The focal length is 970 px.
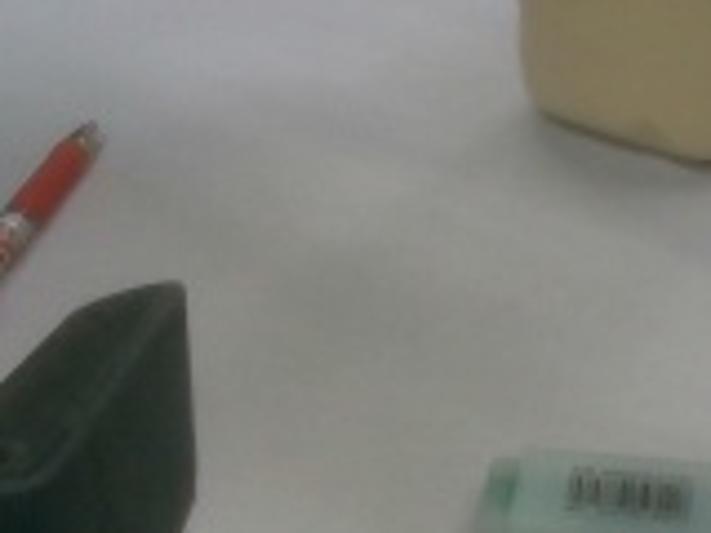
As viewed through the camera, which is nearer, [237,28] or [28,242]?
[28,242]

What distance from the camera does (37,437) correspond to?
0.07 meters

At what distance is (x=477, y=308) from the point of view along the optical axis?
249mm

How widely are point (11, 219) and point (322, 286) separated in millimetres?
105

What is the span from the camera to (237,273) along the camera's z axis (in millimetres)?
278

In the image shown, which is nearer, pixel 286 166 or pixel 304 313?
pixel 304 313

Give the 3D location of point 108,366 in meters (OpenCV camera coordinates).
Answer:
(-0.021, 0.009, 0.083)

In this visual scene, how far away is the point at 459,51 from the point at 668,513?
219 millimetres

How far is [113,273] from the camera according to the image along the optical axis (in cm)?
28.9

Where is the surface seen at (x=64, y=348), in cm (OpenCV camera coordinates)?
(-2.6, 0.7, 8.7)

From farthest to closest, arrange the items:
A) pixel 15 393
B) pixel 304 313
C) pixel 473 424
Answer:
pixel 304 313 > pixel 473 424 > pixel 15 393

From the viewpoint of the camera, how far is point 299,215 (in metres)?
0.29

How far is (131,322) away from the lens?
0.297 ft

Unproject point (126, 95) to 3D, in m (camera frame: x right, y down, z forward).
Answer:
(-0.086, -0.065, 0.372)

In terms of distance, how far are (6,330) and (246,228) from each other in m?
0.07

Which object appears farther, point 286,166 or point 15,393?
point 286,166

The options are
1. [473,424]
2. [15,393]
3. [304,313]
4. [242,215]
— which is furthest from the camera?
[242,215]

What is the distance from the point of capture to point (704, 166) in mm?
277

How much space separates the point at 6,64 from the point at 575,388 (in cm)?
29.4

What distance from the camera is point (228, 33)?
0.40 m

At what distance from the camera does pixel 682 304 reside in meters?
0.24

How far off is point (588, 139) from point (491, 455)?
4.90 inches

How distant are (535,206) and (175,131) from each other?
5.39 inches
